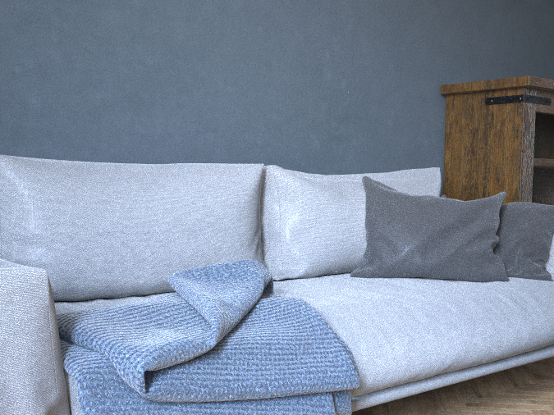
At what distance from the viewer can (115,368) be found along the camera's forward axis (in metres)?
1.34

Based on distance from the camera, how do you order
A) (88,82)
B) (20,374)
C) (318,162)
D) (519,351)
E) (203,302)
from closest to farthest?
(20,374)
(203,302)
(519,351)
(88,82)
(318,162)

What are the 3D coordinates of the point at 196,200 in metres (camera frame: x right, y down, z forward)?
(-0.23, -0.02, 2.09)

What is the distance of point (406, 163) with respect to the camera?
3.18 meters

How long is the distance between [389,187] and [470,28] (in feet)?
4.07

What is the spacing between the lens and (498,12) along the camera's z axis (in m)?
3.54

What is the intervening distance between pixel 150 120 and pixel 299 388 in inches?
47.6

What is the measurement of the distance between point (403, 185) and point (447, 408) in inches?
32.2

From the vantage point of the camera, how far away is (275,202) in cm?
238

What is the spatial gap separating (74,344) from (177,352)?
0.23 m

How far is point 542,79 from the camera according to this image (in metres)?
2.97

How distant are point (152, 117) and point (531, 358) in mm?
1422

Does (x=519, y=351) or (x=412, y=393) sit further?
(x=519, y=351)

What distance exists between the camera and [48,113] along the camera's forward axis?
7.21 ft

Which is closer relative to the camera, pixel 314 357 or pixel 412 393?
pixel 314 357

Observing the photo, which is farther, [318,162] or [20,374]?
[318,162]

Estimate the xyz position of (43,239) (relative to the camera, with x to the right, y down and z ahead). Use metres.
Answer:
(-0.58, 0.08, 1.82)

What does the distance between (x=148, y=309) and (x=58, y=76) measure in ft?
3.07

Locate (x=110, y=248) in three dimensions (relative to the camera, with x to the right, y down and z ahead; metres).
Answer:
(-0.43, 0.11, 1.90)

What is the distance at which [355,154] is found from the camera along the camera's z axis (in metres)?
2.99

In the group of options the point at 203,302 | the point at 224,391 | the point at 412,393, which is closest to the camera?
the point at 224,391

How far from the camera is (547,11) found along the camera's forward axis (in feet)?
12.5

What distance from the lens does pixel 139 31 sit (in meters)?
2.37
